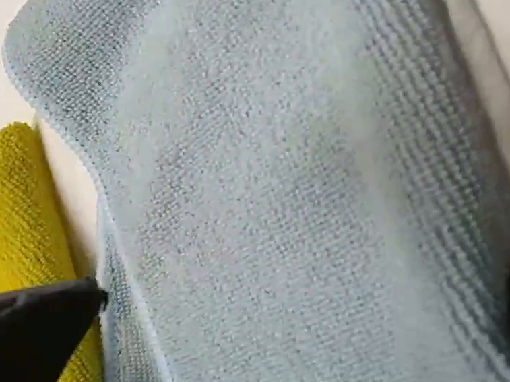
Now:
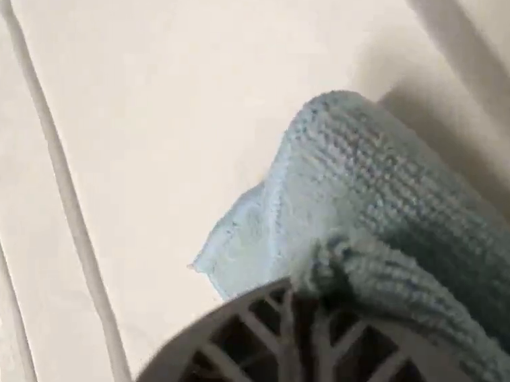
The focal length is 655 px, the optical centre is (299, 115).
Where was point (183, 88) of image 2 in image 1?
out of view
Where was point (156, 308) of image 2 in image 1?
out of view
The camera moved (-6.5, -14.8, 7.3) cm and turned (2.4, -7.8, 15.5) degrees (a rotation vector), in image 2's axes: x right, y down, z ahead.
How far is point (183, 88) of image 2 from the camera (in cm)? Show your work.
In image 1: out of view, so can't triangulate
Depth by eye ~ 22.3 cm
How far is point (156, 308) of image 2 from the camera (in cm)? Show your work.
In image 1: out of view, so can't triangulate
Depth by eye ~ 26.0 cm
